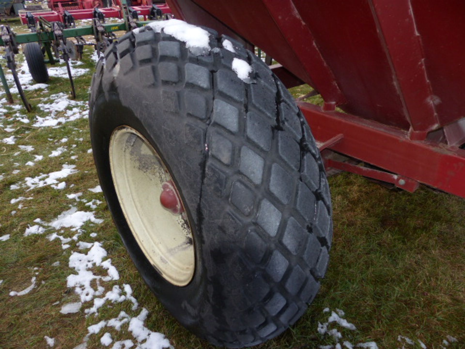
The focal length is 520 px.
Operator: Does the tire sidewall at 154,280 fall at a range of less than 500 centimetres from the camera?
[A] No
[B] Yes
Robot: [B] Yes
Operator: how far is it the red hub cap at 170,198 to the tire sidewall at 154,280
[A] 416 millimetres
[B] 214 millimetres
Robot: [A] 416 millimetres
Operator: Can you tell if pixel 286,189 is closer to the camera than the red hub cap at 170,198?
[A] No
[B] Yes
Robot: [B] Yes
